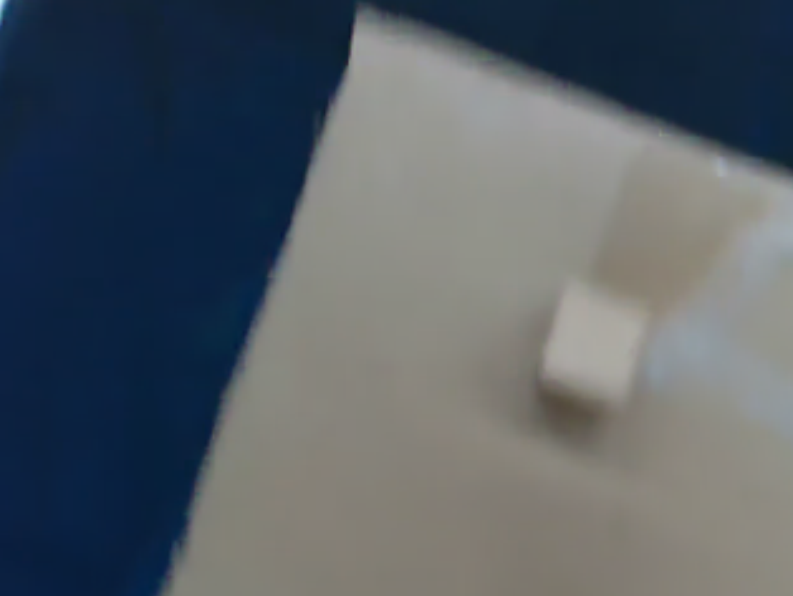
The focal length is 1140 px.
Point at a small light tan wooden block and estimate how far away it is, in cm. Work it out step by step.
Pixel: (602, 321)
Opposite edges: (548, 334), (638, 361)
Apparent size = √((638 - 548)² + (361 - 334)²) = 94 px
Real size ≈ 3.1 cm
Distance = focal length × real size / apparent size = 1140 × 3.1 / 94 = 37.6 cm
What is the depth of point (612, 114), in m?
0.42
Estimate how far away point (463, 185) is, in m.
0.41
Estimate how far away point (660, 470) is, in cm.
41.3
